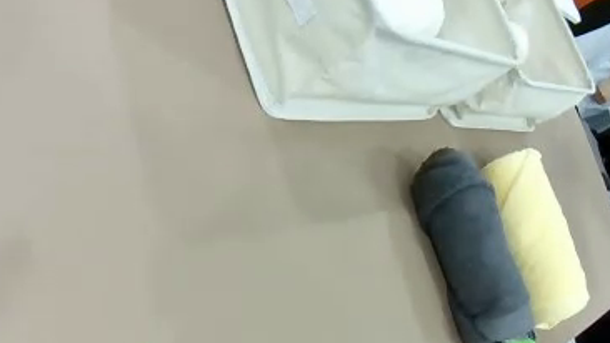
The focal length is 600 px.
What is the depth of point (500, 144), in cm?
82.6
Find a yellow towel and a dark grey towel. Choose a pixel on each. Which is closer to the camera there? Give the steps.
Yellow towel: pixel (534, 222), depth ≈ 69.2 cm
Dark grey towel: pixel (452, 193), depth ≈ 57.2 cm
Compare the depths: 57.2 < 69.2
Answer: dark grey towel
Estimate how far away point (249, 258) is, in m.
0.438
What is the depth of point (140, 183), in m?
0.396
